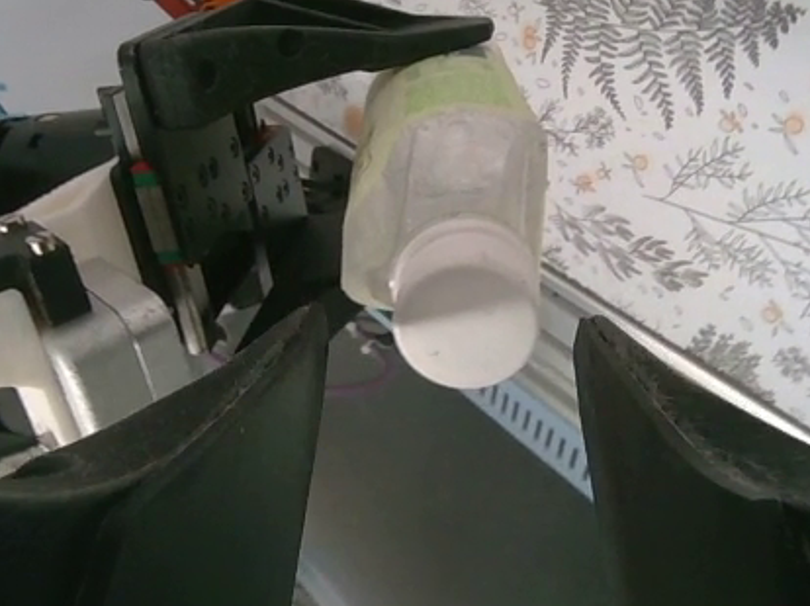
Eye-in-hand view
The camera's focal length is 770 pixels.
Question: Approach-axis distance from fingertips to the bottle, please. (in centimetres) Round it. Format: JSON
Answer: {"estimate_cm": 4}

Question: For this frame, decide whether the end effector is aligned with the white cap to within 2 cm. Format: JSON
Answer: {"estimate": true}

